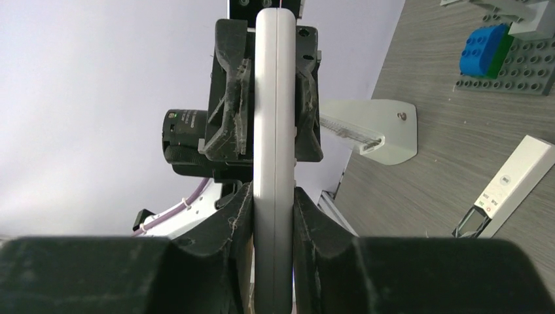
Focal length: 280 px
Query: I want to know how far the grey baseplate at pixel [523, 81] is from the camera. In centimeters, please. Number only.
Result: 34.3
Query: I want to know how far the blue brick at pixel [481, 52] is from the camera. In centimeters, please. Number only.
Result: 36.2
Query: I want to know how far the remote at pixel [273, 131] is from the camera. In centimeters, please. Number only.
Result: 11.2
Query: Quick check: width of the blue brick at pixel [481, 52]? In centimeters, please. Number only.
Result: 3.9
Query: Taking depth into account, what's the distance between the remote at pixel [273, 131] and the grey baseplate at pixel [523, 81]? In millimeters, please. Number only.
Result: 389
